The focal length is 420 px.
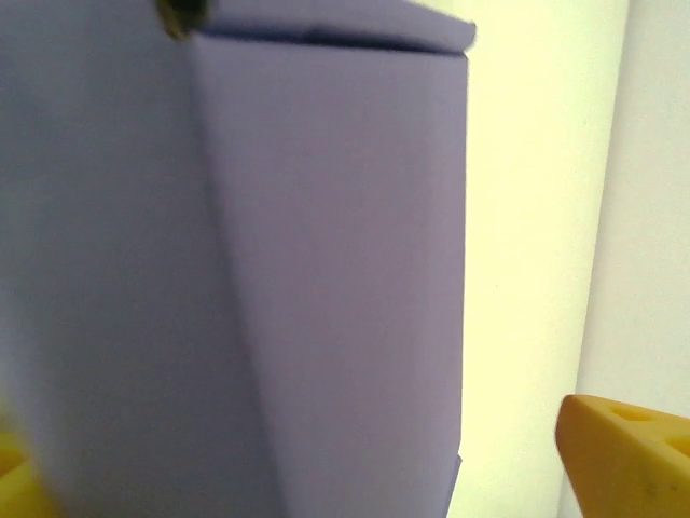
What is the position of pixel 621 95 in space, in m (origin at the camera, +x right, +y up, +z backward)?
(0.248, 0.147, -0.377)

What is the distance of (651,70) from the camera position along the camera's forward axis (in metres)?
0.356

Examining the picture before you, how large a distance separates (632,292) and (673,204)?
9.9cm

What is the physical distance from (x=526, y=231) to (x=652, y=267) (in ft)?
0.737

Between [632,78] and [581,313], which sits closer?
[632,78]

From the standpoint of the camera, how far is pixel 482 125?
204 mm

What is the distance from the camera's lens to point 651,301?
0.419 m

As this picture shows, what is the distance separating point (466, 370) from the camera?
249 mm

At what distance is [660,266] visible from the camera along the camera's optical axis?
1.321ft

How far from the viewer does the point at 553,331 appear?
1.239 ft

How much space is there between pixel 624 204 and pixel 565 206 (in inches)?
4.96

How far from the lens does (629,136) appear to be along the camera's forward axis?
0.384 m

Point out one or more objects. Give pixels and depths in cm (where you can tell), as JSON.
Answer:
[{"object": "lilac paper box", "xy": [323, 269]}, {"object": "glaring pale strip", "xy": [528, 216], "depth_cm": 27.4}]

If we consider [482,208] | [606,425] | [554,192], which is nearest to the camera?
[606,425]

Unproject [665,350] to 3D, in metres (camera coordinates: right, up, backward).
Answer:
(0.326, -0.094, -0.426)

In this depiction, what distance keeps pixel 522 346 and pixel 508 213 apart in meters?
0.125

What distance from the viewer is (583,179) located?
35.2 cm

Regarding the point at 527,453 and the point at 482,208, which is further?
the point at 527,453
